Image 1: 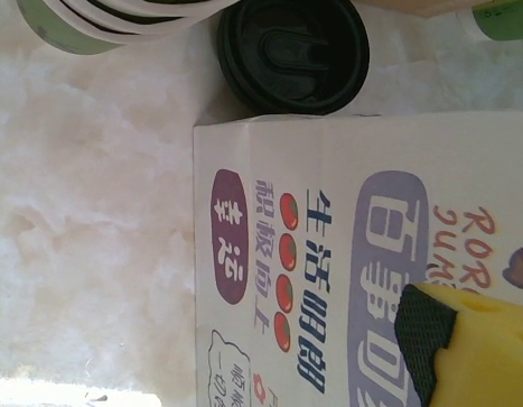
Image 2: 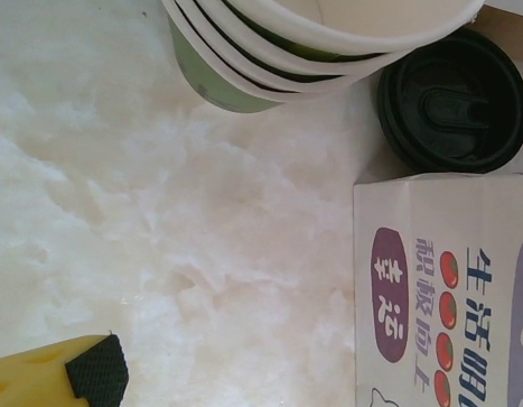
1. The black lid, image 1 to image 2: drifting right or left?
right
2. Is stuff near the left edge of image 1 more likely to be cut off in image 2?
no
